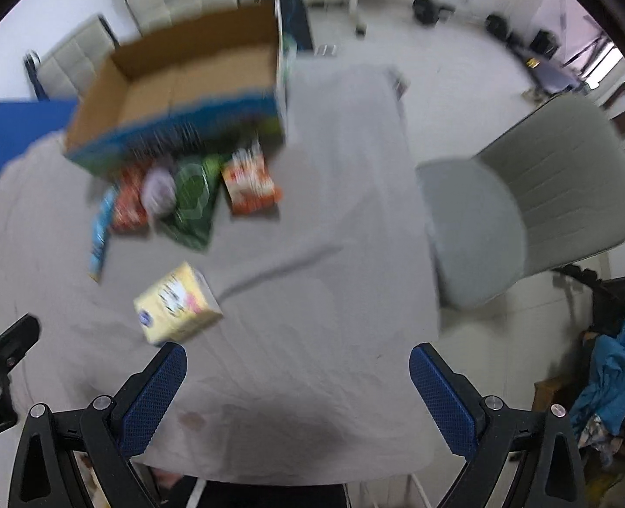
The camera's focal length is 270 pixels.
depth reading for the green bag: 11.3 inches
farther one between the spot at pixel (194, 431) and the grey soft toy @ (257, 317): no grey soft toy in this image
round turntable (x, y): no round turntable in this image
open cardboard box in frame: yes
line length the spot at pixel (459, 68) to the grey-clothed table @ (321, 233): 68.9 inches
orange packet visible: yes
